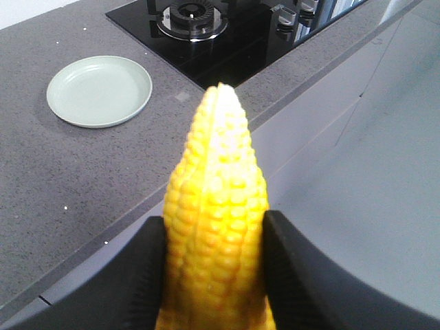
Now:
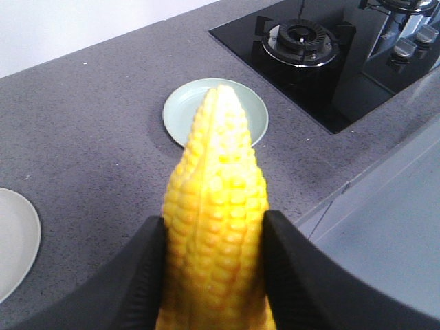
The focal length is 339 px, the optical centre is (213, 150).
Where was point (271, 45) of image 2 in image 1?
[165, 23]
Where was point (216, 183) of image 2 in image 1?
moved
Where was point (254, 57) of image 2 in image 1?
[150, 36]
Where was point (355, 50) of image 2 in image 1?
[245, 23]
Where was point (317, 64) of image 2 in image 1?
[210, 37]
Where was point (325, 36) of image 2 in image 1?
[214, 10]
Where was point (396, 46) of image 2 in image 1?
[279, 16]
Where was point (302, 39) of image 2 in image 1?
[192, 15]
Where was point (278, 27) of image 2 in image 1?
[169, 7]
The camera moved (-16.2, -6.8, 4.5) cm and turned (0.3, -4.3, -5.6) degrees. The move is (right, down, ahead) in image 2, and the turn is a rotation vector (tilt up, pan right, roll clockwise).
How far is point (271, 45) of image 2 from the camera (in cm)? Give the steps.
Same point in image 1: (165, 23)
Lens distortion: small
Without the rotation = (165, 23) rotated by (-0.3, 4.3, 5.6) degrees = (203, 23)
Disparity in x = 203 - 271 = -68 px
Pixels from centre = 203 - 213 = -10 px
Depth = (focal length * move right - pixels from centre * move ahead) / disparity = (339 * (-16.2) - (-10) * 4.5) / (-68) = (-5491.8 - (-45)) / (-68) = -5446.8 / (-68) = 80.1 cm
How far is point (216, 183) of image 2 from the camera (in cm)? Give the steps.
Same point in image 1: it moved, so can't triangulate
Depth ~ 10.2 cm
